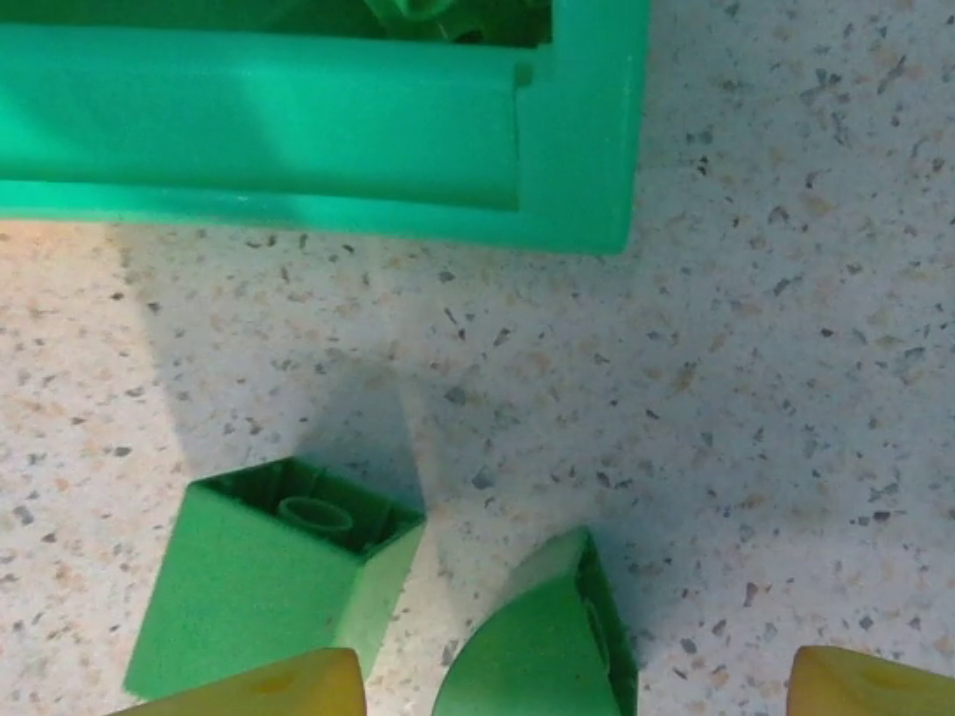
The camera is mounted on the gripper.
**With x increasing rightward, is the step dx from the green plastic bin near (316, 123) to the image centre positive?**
Yes

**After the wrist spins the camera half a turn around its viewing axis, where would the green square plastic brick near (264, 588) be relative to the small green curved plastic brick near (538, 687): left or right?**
Right

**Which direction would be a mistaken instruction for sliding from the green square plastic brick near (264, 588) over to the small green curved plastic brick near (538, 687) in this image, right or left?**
Left

